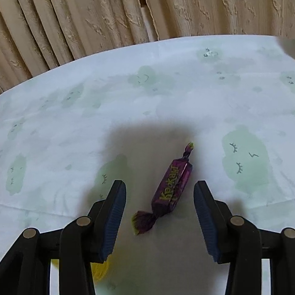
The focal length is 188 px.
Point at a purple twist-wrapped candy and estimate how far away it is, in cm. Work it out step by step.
Pixel: (170, 189)
Endpoints: (159, 184), (179, 199)
Span in pixels = √((179 - 159)² + (199 - 184)²) = 25 px
Real span ≈ 1.9 cm
Distance from the camera = focal length × real span / span in pixels = 188 × 1.9 / 25 = 14.3 cm
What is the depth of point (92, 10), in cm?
62.7
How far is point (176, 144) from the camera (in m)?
0.177
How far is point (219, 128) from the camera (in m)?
0.179
